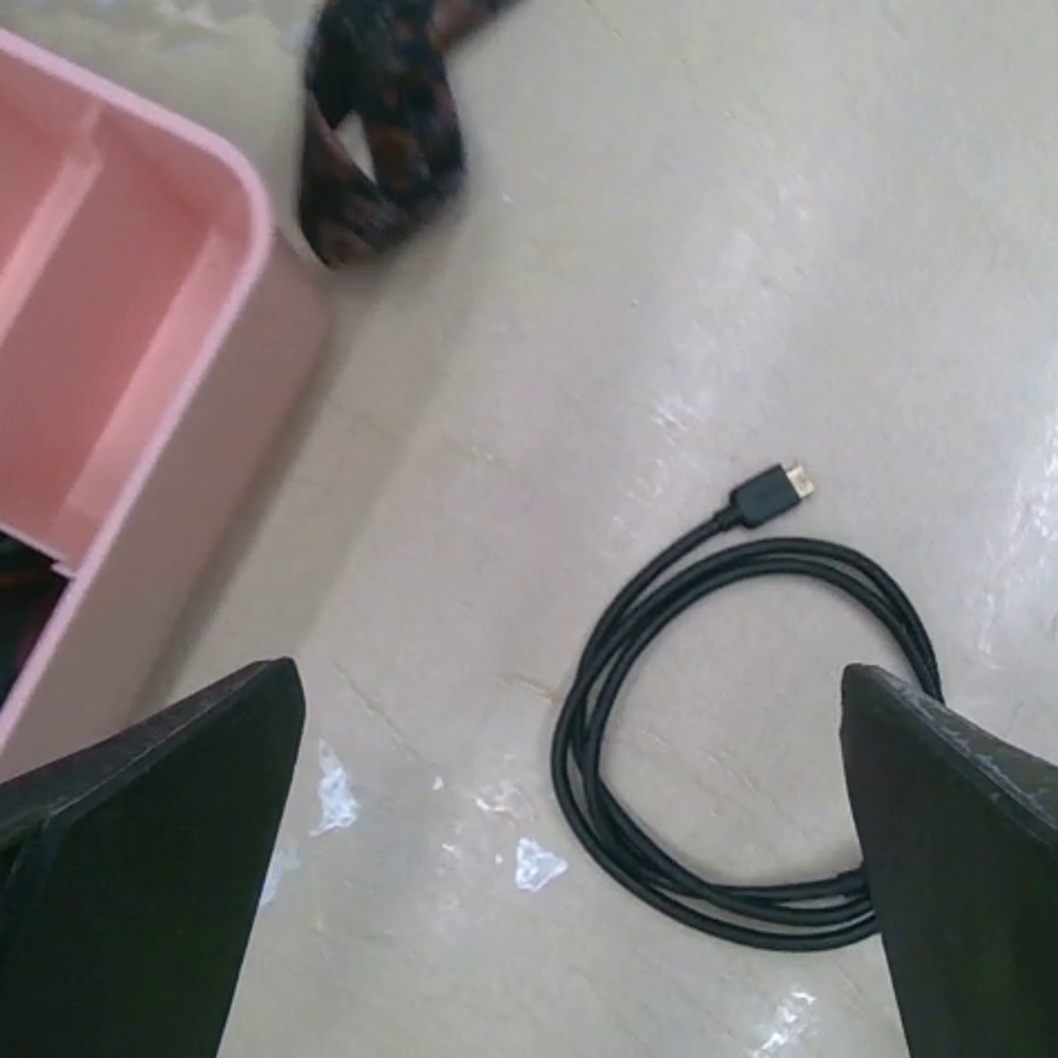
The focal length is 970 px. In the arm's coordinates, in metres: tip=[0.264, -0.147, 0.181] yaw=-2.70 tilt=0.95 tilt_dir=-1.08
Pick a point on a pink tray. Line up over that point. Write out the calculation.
Pink tray: pixel (34, 333)
Where the gripper would land: (623, 656)
Gap right in the picture ≈ -0.166 m
Gap up in the picture ≈ 0.092 m
Picture right, in the arm's axes = (cos(yaw), sin(yaw)) = (cos(-2.70), sin(-2.70)) = (-0.904, -0.427)
Picture up, in the arm's axes = (-sin(yaw), cos(yaw)) = (0.427, -0.904)
Move = gap right × picture right + gap up × picture up = -0.166 × (-0.904, -0.427) + 0.092 × (0.427, -0.904) = (0.189, -0.012) m
New position = tip + move = (0.264, -0.147) + (0.189, -0.012) = (0.453, -0.159) m
Distance to move = √(0.189² + (-0.012)²) = 0.189 m
Lined up before moving (within 0.02 m)? 0.189 ≥ 0.02, so no
